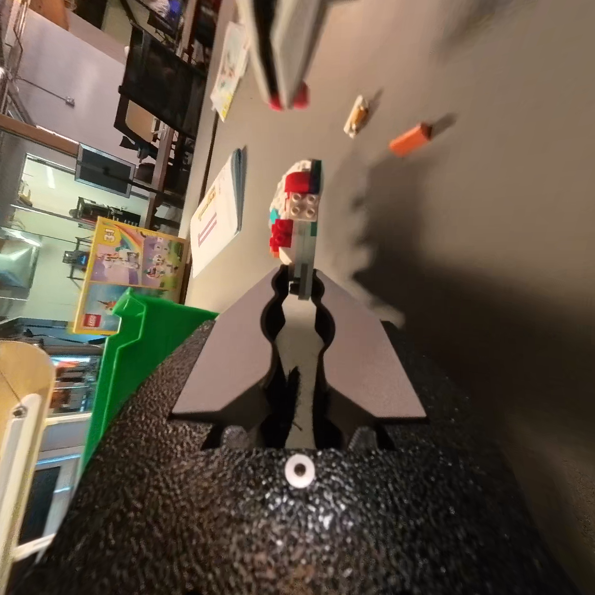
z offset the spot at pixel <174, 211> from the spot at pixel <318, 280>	289.1 centimeters.
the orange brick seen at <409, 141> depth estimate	12.5 centimeters.
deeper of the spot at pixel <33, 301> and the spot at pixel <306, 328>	The spot at pixel <33, 301>.
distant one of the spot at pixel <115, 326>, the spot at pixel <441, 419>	The spot at pixel <115, 326>.
